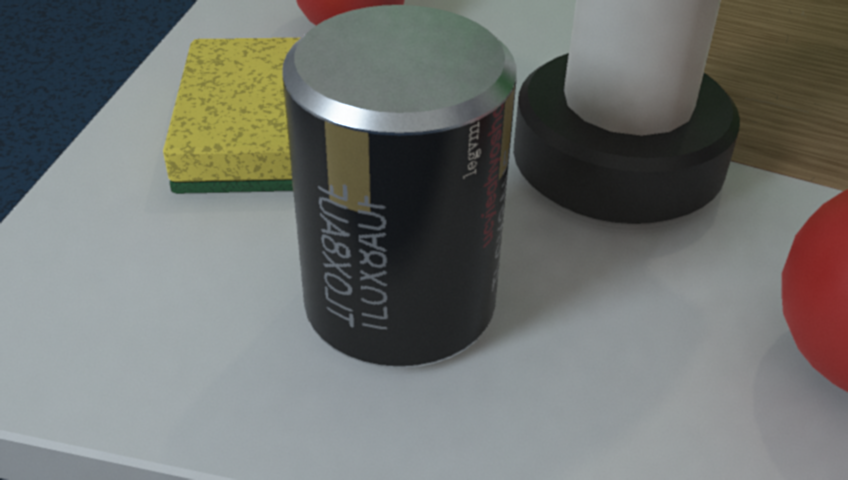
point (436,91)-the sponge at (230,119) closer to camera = point (436,91)
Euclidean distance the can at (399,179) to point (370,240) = 27 mm
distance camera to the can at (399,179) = 282 mm
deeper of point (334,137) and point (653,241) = point (653,241)
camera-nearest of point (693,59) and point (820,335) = point (820,335)
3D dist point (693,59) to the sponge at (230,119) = 199 mm
